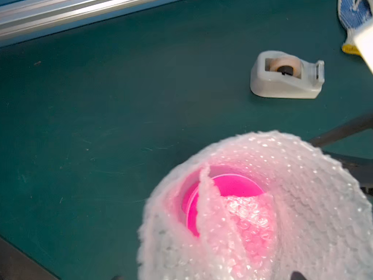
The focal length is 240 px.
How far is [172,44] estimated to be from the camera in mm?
442

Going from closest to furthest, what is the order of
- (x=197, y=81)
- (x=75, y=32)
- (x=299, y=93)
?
1. (x=299, y=93)
2. (x=197, y=81)
3. (x=75, y=32)

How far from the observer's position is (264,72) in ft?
1.21

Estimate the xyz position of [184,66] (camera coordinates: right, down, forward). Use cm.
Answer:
(-0.2, -12.4, 43.3)

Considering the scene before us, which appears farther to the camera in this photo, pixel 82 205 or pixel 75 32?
pixel 75 32

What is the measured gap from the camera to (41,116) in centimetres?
44.4

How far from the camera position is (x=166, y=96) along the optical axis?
0.43 metres

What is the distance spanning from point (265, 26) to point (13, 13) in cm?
41.6

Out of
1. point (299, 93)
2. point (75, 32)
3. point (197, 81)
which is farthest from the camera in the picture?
point (75, 32)

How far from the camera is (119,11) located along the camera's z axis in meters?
0.45

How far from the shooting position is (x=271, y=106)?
1.335ft

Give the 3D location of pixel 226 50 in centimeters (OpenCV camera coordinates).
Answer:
(7.5, -15.3, 43.0)

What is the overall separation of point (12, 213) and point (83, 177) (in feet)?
0.39

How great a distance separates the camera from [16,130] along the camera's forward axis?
44.5cm

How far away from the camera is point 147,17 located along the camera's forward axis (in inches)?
17.90

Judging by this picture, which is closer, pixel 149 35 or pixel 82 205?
pixel 82 205

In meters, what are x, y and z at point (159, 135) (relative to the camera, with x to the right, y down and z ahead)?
(-0.043, -0.007, 0.417)

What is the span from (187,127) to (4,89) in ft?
1.09

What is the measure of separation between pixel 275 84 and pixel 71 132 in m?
0.35

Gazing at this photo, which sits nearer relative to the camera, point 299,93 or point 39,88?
point 299,93

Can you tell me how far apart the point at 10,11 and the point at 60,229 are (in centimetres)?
32.7

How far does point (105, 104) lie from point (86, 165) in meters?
0.10

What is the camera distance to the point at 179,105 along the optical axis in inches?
16.62
